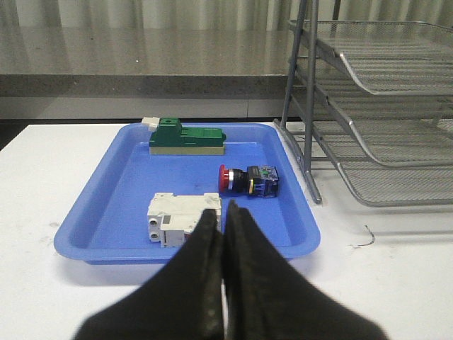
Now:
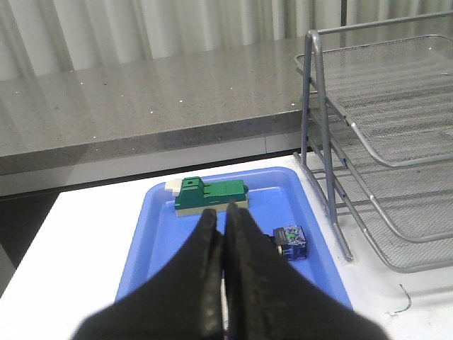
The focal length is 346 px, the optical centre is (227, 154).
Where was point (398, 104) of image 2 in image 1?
[383, 62]
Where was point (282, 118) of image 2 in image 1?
[268, 81]
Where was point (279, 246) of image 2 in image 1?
[251, 179]
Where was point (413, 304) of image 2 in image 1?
[376, 241]
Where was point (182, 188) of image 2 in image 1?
[160, 124]
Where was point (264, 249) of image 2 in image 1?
on the gripper
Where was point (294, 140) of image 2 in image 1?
[275, 107]
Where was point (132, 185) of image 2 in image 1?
[106, 127]
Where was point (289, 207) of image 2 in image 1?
[265, 158]
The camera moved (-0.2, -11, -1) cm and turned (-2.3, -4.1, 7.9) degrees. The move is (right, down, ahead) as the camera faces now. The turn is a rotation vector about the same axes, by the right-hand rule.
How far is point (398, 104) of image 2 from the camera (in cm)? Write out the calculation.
Match in image 1: (383, 62)
Lens distortion: small
Without the rotation = (383, 62) rotated by (2.3, 4.1, -7.9) degrees = (400, 20)
Parallax in y = 20 - 104 = -84 px
Pixels from centre = 20 - 154 = -134 px
Depth = (focal length * move down - pixels from centre * move ahead) / parallax = (346 * (-11) - (-134) * (-1)) / (-84) = (-3806 - 134) / (-84) = -3940 / (-84) = 46.9 cm
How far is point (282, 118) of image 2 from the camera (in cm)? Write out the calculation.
Match in image 1: (268, 81)
Lens distortion: small
Without the rotation = (268, 81) rotated by (2.3, 4.1, -7.9) degrees = (282, 59)
Parallax in y = 59 - 118 = -59 px
Pixels from centre = 59 - 154 = -95 px
Depth = (focal length * move down - pixels from centre * move ahead) / parallax = (346 * (-11) - (-95) * (-1)) / (-59) = (-3806 - 95) / (-59) = -3901 / (-59) = 66.1 cm
